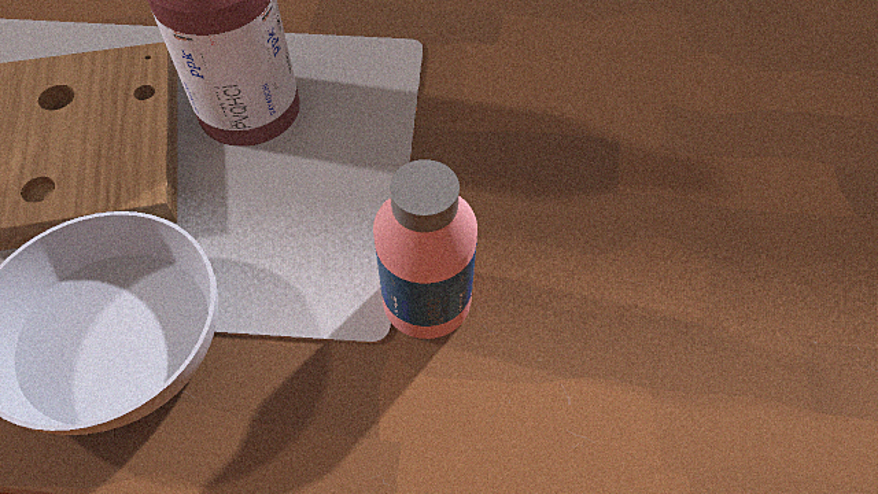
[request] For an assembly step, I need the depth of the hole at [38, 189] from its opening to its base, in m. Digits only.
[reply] 0.007
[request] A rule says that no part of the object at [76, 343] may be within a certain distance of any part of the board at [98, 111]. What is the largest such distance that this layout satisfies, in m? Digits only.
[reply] 0.009
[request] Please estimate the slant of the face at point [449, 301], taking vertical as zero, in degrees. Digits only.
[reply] 0
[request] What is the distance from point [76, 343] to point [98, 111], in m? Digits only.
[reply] 0.152
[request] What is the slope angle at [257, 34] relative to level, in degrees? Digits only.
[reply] 90
